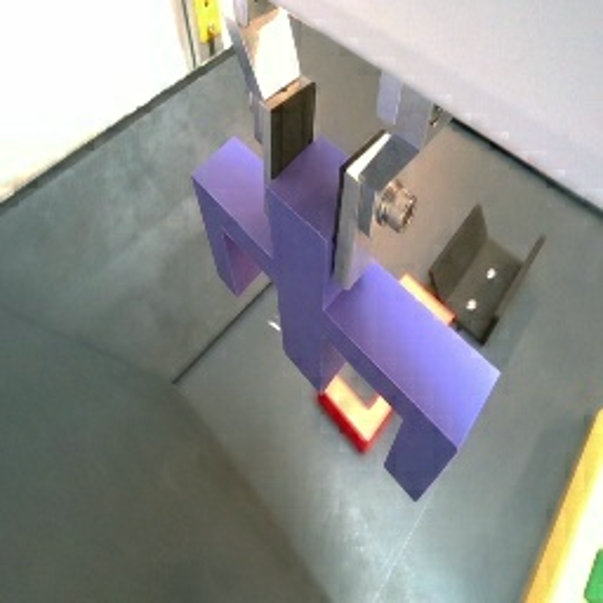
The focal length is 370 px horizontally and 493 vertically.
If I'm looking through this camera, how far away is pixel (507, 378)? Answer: approx. 0.417 m
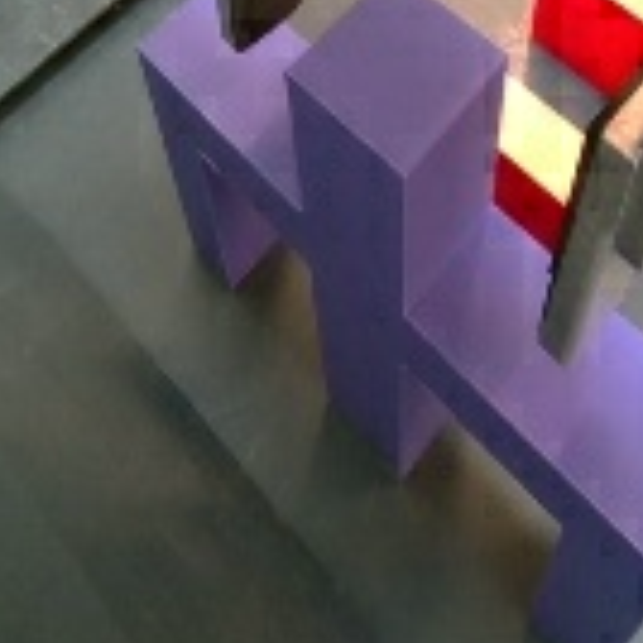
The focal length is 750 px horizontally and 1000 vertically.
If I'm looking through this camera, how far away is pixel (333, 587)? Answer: approx. 0.201 m
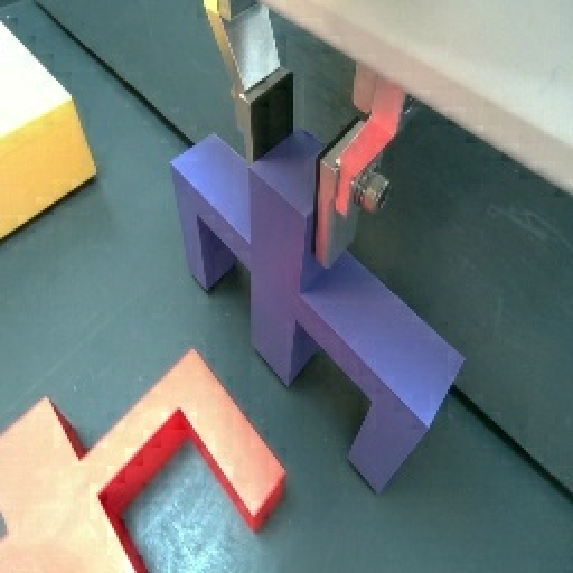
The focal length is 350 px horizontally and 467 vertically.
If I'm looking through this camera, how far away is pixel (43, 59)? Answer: approx. 0.363 m
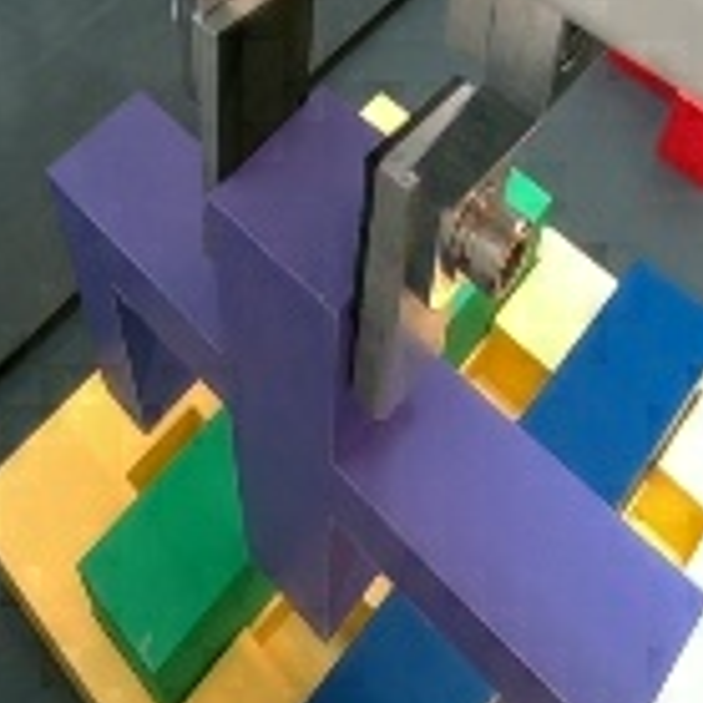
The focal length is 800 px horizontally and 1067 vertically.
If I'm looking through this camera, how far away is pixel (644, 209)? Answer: approx. 0.430 m
